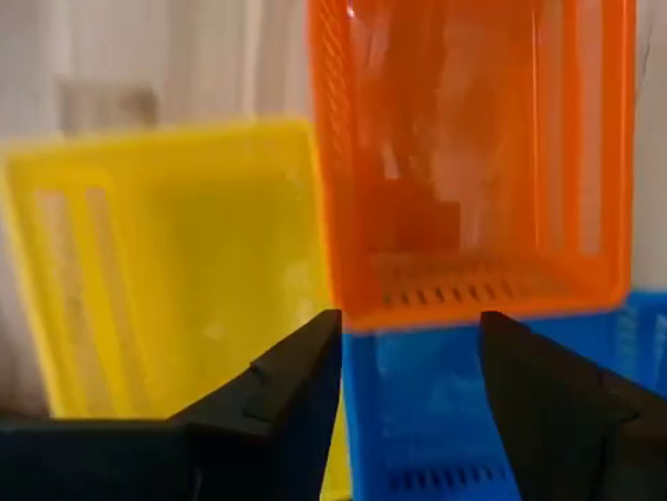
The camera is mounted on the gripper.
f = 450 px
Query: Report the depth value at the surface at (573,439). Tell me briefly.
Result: The camera is separated from the surface at (573,439) by 6.2 centimetres.
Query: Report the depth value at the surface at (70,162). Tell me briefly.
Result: The camera is separated from the surface at (70,162) by 22.1 centimetres.
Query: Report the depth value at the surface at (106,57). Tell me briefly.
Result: The camera is separated from the surface at (106,57) by 21.1 centimetres.
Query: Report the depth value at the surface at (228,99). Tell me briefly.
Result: The camera is separated from the surface at (228,99) by 21.2 centimetres.
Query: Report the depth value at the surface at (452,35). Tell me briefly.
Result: The camera is separated from the surface at (452,35) by 19.8 centimetres.
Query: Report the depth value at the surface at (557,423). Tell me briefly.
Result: The camera is separated from the surface at (557,423) by 6.6 centimetres.
